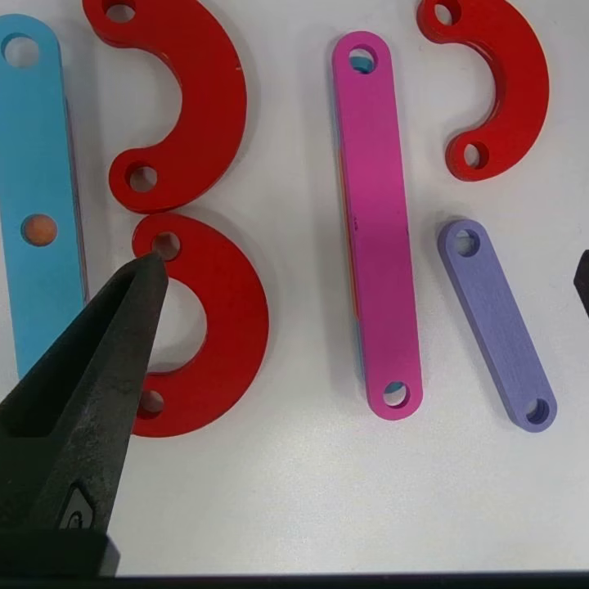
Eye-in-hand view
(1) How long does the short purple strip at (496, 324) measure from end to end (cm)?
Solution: Best guess, 8.8 centimeters.
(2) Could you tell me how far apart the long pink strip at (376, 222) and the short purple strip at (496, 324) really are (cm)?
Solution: The distance is about 6.0 centimeters.
